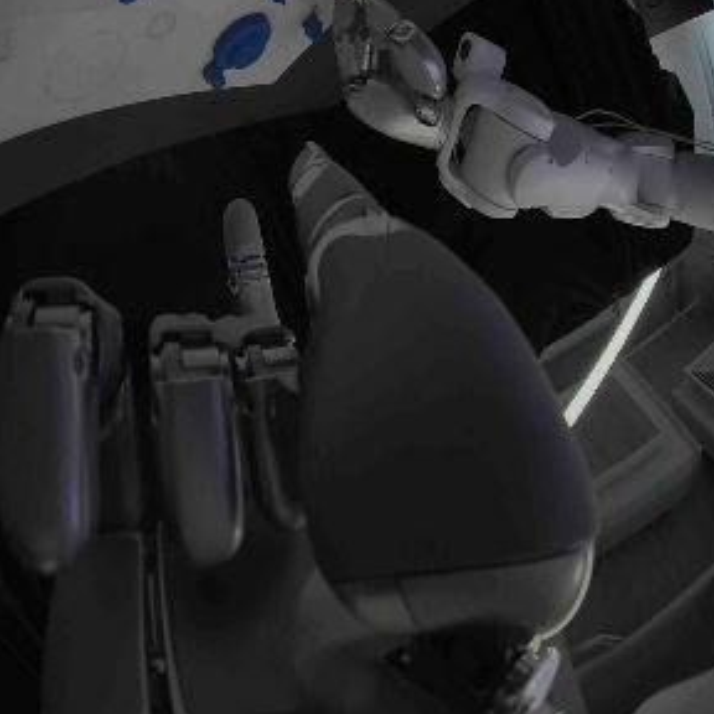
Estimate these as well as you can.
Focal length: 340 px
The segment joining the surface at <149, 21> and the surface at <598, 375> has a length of 200.9 centimetres.
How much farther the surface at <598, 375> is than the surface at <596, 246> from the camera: 41.9 centimetres.
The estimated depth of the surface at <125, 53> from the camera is 16.4 centimetres.
